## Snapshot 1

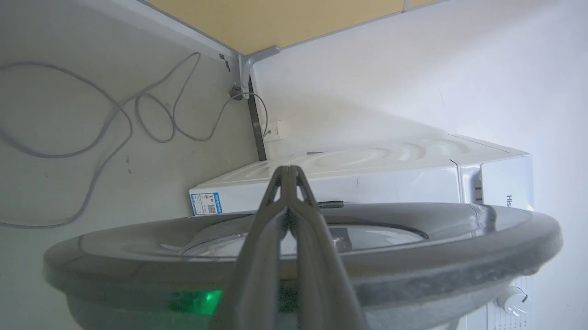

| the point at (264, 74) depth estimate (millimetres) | 1137 |
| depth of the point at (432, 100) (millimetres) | 925 |
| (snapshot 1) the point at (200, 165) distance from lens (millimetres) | 776 |
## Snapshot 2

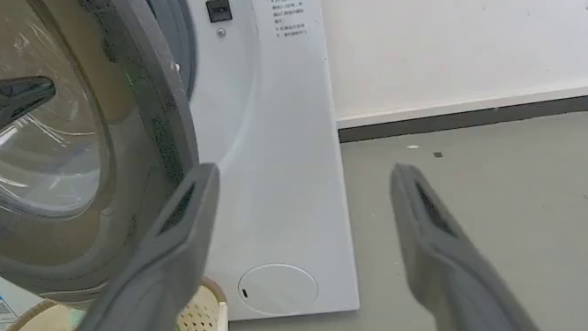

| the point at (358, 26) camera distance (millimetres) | 907 |
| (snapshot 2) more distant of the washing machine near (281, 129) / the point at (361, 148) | point at (361, 148) |
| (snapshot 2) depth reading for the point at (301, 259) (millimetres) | 583 |
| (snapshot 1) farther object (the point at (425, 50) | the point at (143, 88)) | point at (425, 50) |
